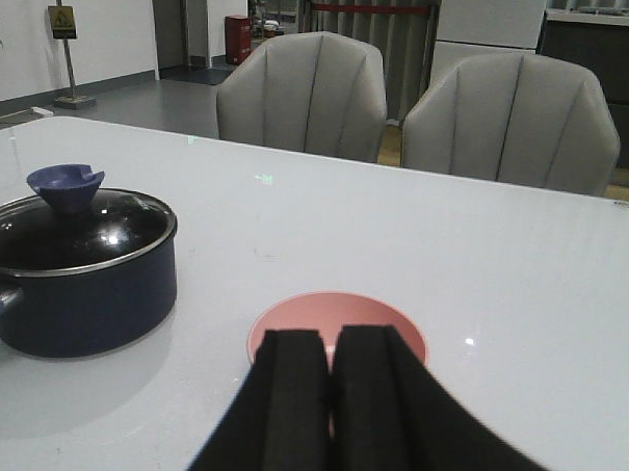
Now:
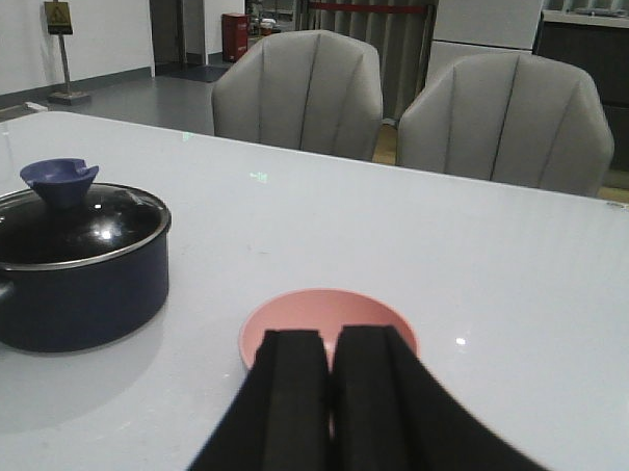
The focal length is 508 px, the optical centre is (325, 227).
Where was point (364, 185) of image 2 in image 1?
[369, 187]
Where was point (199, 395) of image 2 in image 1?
[207, 399]
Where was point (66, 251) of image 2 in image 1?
[74, 256]
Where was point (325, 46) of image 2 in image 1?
[328, 48]
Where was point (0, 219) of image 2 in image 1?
[8, 226]
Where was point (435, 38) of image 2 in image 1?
[438, 39]
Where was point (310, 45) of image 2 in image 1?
[313, 47]
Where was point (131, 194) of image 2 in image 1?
[137, 199]
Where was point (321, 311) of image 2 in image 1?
[328, 314]
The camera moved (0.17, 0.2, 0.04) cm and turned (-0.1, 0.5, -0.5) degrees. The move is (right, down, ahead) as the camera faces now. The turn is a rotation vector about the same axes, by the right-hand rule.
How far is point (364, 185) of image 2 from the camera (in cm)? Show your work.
In image 1: (369, 187)
Lens distortion: small
Without the rotation = (369, 187) rotated by (0.1, -0.5, 0.5) degrees = (365, 187)
Disparity in y = 187 − 185 = 2 px, too small to triangulate
Depth ≈ 84.0 cm
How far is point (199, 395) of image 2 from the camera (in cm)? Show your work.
In image 1: (207, 399)
Lens distortion: small
Without the rotation = (207, 399) rotated by (0.1, -0.5, 0.5) degrees = (201, 397)
Disparity in x = 201 − 199 = 2 px, too small to triangulate
Depth ≈ 40.2 cm
